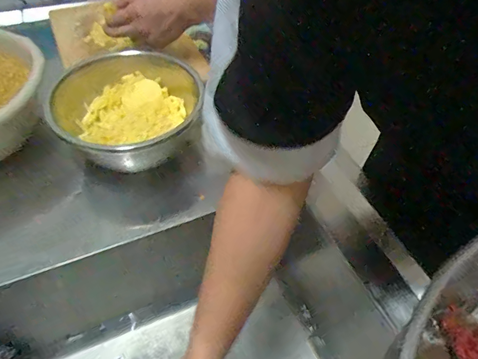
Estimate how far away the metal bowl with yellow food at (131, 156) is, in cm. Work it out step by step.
Endpoints: (43, 110), (201, 110)
Real size ≈ 23.4 cm
Apparent size = 201 − 43 = 158 px
Focal length ≈ 380 px
Distance from the camera = focal length × real size ÷ apparent size = 380 × 23.4 ÷ 158 = 56.3 cm
